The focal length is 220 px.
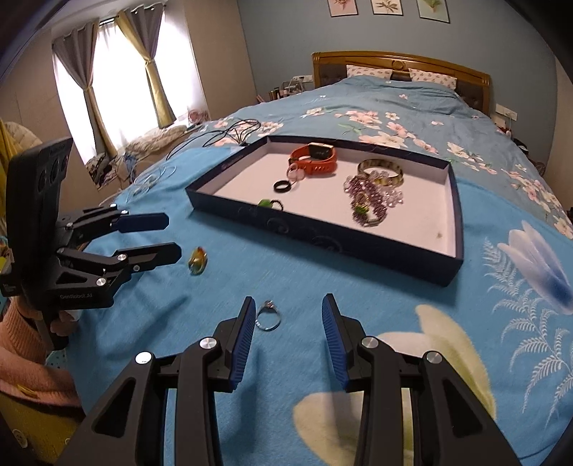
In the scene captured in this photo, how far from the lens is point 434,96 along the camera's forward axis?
106.3 cm

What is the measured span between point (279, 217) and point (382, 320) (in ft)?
0.38

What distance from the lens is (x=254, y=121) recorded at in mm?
958

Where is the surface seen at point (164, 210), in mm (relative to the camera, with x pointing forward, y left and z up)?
(284, 180, 56)

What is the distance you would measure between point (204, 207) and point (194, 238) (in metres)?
0.04

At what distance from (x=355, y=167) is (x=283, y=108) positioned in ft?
3.39

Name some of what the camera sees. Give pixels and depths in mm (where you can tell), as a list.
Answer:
- silver ring [268, 317]
- dark blue tray [322, 240]: 179 mm
- orange watch [315, 158]
- yellow pendant [198, 262]: 189 mm

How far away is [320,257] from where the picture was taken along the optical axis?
0.18 meters

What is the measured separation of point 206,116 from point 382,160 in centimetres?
252.3

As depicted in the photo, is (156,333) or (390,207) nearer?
(156,333)

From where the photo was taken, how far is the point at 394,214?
0.670 feet

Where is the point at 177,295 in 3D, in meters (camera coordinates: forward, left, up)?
(0.173, 0.097, -0.041)

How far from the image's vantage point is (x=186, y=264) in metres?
0.20

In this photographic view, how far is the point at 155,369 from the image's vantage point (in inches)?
2.41

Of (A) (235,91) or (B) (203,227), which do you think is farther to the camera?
(A) (235,91)

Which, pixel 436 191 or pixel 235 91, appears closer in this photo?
pixel 436 191

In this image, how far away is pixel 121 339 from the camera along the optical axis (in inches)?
5.66

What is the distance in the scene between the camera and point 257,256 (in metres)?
0.19
